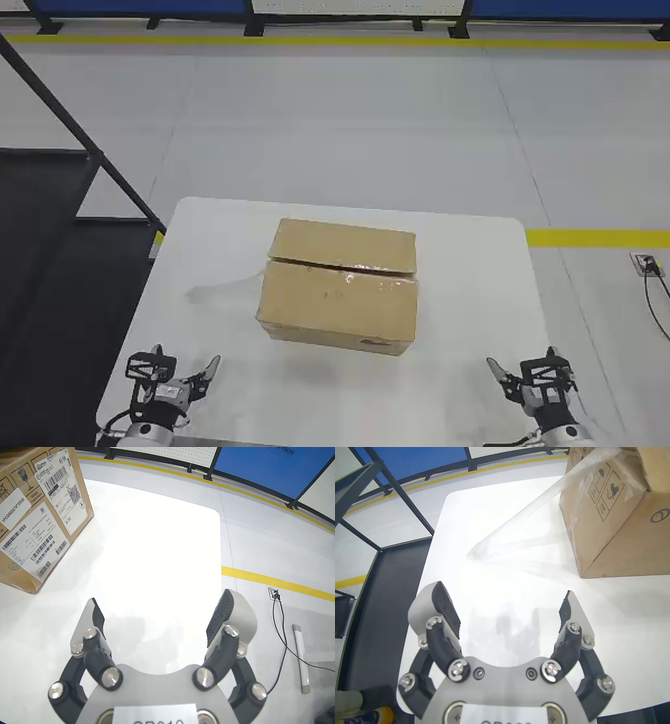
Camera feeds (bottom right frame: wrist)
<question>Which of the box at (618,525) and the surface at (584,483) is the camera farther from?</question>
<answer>surface at (584,483)</answer>
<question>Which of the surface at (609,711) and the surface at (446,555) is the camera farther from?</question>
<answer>surface at (446,555)</answer>
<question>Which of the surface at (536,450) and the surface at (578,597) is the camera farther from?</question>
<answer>surface at (536,450)</answer>
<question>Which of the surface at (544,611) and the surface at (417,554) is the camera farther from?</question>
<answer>surface at (417,554)</answer>
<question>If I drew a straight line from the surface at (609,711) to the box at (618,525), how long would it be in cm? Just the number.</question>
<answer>24.6</answer>
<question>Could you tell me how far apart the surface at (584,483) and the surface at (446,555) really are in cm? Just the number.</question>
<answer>31.6</answer>
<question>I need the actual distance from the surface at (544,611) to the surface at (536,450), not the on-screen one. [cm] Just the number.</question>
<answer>249.2</answer>
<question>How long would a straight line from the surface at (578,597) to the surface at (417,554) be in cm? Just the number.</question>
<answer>72.1</answer>
